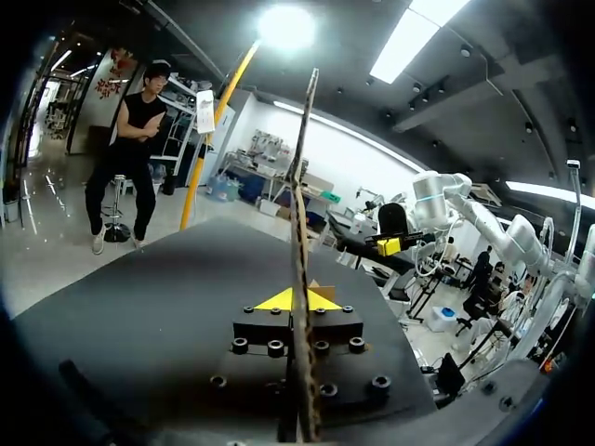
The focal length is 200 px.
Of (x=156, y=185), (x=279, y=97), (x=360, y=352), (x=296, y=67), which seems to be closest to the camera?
(x=360, y=352)

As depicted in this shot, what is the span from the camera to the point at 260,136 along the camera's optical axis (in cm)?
473.4

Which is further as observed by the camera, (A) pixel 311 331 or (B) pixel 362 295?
(B) pixel 362 295

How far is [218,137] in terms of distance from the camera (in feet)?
12.29

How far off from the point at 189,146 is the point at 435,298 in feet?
18.93

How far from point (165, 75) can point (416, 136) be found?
5.29m

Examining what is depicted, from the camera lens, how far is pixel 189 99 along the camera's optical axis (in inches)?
100.76

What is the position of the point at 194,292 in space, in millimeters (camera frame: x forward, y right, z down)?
(308, -193, 137)

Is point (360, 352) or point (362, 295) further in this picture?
point (362, 295)

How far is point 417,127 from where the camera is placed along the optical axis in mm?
3689

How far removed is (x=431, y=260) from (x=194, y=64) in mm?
5659

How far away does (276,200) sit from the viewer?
14.779 ft

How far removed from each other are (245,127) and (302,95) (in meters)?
1.70

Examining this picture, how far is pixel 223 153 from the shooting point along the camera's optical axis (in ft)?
13.79

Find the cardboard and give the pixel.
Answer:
[302,269]

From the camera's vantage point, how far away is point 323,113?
4.26 metres

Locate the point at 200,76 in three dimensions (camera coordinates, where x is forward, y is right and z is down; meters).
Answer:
(3.191, -2.258, -3.241)

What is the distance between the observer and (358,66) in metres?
2.54
